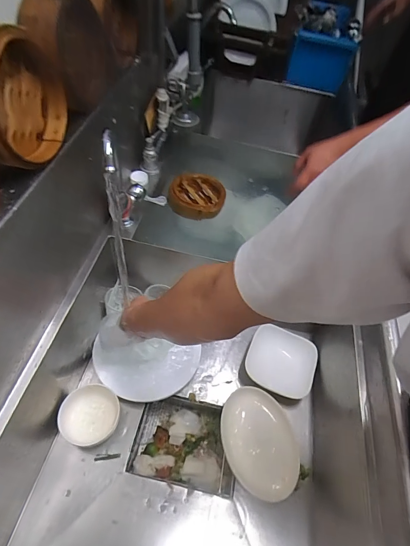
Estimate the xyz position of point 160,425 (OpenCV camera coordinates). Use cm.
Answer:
(-9.8, 33.5, 69.2)

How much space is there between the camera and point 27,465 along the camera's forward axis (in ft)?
1.848

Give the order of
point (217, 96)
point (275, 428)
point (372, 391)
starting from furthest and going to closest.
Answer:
point (217, 96)
point (275, 428)
point (372, 391)

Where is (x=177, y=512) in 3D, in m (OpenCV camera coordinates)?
(-0.048, 0.424, 0.557)

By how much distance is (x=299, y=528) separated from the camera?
0.560m

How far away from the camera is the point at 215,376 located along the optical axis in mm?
713

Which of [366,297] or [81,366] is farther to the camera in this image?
[81,366]

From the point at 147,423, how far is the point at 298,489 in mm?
327

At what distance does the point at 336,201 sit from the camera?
0.653 feet

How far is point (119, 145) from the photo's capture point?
73.7 centimetres

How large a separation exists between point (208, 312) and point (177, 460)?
460 millimetres

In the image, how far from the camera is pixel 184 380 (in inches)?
26.84

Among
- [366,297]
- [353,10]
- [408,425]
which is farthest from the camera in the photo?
[353,10]

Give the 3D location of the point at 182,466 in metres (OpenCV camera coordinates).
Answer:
(-0.046, 0.394, 0.642)

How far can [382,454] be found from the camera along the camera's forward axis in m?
0.469

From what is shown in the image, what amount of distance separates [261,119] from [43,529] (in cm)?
141.8

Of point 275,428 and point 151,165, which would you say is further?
point 151,165

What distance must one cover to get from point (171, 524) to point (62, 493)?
0.203 m

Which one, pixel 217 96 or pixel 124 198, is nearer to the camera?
pixel 124 198

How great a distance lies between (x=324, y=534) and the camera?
53.5 cm

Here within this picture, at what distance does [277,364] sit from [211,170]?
0.601 meters

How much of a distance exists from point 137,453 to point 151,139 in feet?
2.295

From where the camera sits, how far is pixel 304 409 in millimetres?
661
